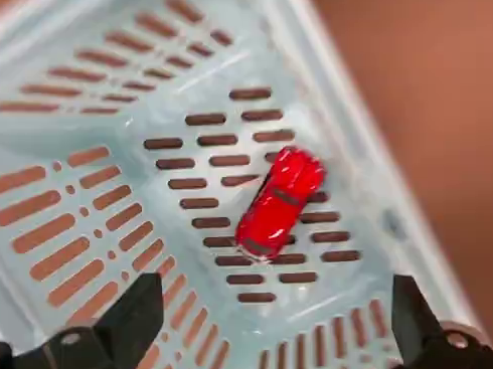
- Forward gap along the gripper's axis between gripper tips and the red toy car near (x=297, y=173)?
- 6.7 in
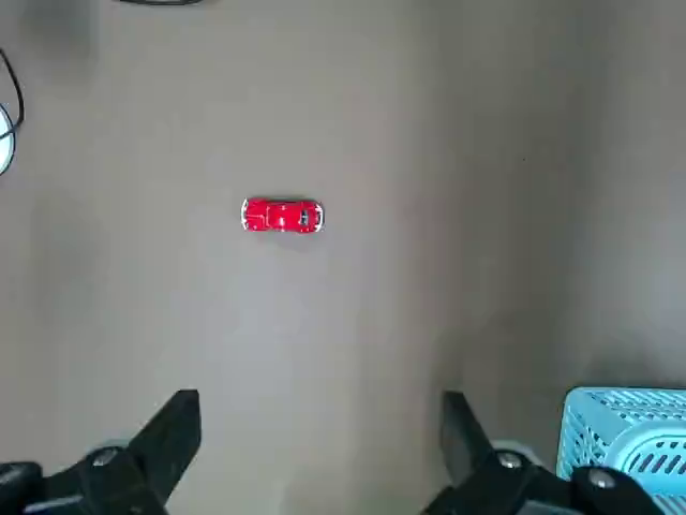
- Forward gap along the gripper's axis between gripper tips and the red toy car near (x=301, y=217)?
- 17.3 in
